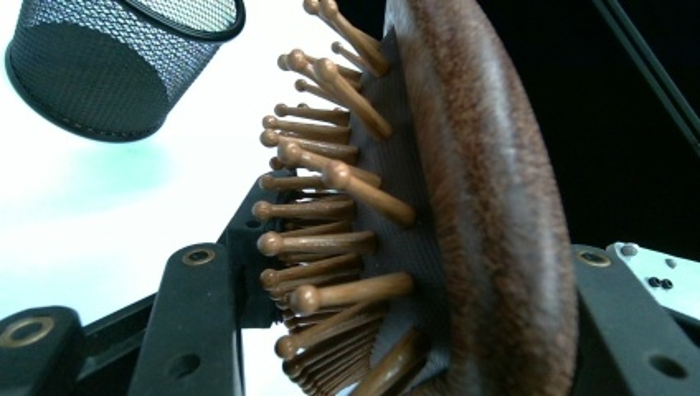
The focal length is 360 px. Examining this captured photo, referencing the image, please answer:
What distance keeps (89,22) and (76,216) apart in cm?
9.5

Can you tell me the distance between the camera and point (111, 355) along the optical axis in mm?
69

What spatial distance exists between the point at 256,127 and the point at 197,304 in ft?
0.869

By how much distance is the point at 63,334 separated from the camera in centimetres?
6.1

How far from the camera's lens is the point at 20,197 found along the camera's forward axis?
0.169 m

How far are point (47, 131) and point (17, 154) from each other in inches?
0.78

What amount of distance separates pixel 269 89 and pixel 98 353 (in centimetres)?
31.3

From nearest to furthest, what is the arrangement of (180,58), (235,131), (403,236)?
(403,236), (180,58), (235,131)

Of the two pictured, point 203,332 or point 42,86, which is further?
point 42,86

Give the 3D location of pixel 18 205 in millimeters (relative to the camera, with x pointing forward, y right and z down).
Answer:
(167, -156, 3)

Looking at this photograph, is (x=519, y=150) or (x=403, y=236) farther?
(x=403, y=236)

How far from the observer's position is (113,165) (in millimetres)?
207

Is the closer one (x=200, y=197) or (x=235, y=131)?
(x=200, y=197)

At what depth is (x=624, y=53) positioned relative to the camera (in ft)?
2.158

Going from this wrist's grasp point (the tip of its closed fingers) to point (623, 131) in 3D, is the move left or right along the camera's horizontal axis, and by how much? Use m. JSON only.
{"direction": "right", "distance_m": 0.520}

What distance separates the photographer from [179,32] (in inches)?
6.15

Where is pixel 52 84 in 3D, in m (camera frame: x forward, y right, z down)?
(0.181, -0.151, -0.058)

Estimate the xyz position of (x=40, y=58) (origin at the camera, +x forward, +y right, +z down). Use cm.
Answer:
(17.3, -15.1, -6.8)

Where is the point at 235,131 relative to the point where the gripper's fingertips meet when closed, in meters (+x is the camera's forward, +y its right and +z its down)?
(0.180, -0.103, -0.057)

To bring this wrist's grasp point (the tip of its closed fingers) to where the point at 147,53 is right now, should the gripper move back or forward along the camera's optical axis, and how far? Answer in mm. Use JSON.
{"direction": "forward", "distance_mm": 54}

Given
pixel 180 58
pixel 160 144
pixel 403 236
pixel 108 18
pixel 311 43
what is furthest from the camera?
pixel 311 43

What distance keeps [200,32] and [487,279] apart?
17.0 cm

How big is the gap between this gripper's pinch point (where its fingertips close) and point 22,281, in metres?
0.164

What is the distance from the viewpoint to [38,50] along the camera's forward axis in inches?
6.74

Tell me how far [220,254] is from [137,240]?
0.496ft

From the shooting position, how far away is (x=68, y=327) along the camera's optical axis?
0.063 meters

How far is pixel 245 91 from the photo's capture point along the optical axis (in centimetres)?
32.2
